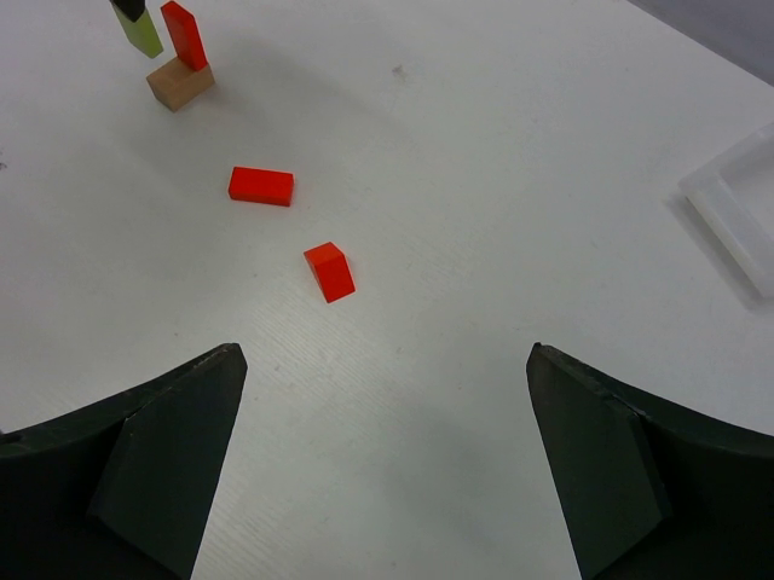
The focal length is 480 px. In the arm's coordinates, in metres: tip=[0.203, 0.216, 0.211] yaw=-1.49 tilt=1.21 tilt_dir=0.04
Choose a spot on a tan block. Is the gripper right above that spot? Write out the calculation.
Tan block: pixel (175, 83)
Where the gripper would land: (358, 417)
Gap right in the picture ≈ -0.162 m
Gap up in the picture ≈ 0.271 m
Picture right, in the arm's axes = (cos(yaw), sin(yaw)) = (cos(-1.49), sin(-1.49)) = (0.081, -0.997)
Picture up, in the arm's axes = (-sin(yaw), cos(yaw)) = (0.997, 0.081)
Move = gap right · picture right + gap up · picture up = -0.162 · (0.081, -0.997) + 0.271 · (0.997, 0.081) = (0.257, 0.183) m
Goal = tip + move = (0.203, 0.216) + (0.257, 0.183) = (0.460, 0.399) m
Distance to move = √(0.257² + 0.183²) = 0.315 m
Lined up (within 0.02 m)? 0.315 ≥ 0.02, so no
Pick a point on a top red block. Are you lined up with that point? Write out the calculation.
Top red block: pixel (182, 23)
Where the gripper would land: (358, 417)
Gap right in the picture ≈ -0.144 m
Gap up in the picture ≈ 0.286 m
Picture right, in the arm's axes = (cos(yaw), sin(yaw)) = (cos(-1.49), sin(-1.49)) = (0.081, -0.997)
Picture up, in the arm's axes = (-sin(yaw), cos(yaw)) = (0.997, 0.081)
Move = gap right · picture right + gap up · picture up = -0.144 · (0.081, -0.997) + 0.286 · (0.997, 0.081) = (0.273, 0.167) m
Goal = tip + move = (0.203, 0.216) + (0.273, 0.167) = (0.476, 0.383) m
Distance to move = √(0.273² + 0.167²) = 0.320 m
Lined up (within 0.02 m)? 0.320 ≥ 0.02, so no
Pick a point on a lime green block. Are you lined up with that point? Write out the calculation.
Lime green block: pixel (140, 33)
Where the gripper would land: (358, 417)
Gap right in the picture ≈ -0.167 m
Gap up in the picture ≈ 0.262 m
Picture right, in the arm's axes = (cos(yaw), sin(yaw)) = (cos(-1.49), sin(-1.49)) = (0.081, -0.997)
Picture up, in the arm's axes = (-sin(yaw), cos(yaw)) = (0.997, 0.081)
Move = gap right · picture right + gap up · picture up = -0.167 · (0.081, -0.997) + 0.262 · (0.997, 0.081) = (0.248, 0.188) m
Goal = tip + move = (0.203, 0.216) + (0.248, 0.188) = (0.451, 0.404) m
Distance to move = √(0.248² + 0.188²) = 0.311 m
Lined up (within 0.02 m)? 0.311 ≥ 0.02, so no
